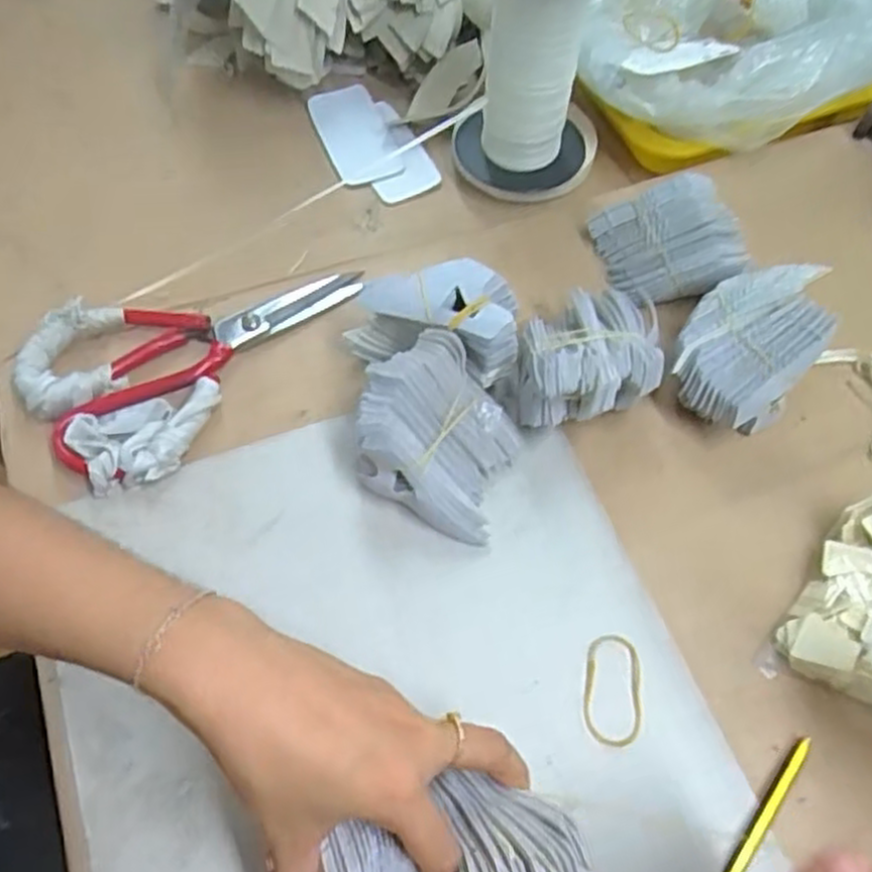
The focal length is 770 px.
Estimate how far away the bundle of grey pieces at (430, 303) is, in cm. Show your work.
Opposite edges: (343, 335), (517, 335)
Real size ≈ 10.1 cm
Apparent size = 517 - 343 = 174 px
Distance = focal length × real size / apparent size = 770 × 10.1 / 174 = 44.7 cm
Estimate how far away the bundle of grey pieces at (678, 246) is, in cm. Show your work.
Opposite edges: (607, 281), (732, 213)
Real size ≈ 9.3 cm
Apparent size = √((732 - 607)² + (281 - 213)²) = 142 px
Distance = focal length × real size / apparent size = 770 × 9.3 / 142 = 50.4 cm
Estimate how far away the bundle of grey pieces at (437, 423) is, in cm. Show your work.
Opposite edges: (444, 329), (444, 534)
Real size ≈ 11.5 cm
Apparent size = 534 - 329 = 205 px
Distance = focal length × real size / apparent size = 770 × 11.5 / 205 = 43.2 cm
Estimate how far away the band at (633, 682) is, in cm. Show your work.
Opposite edges: (612, 634), (612, 747)
Real size ≈ 5.9 cm
Apparent size = 747 - 634 = 113 px
Distance = focal length × real size / apparent size = 770 × 5.9 / 113 = 40.2 cm
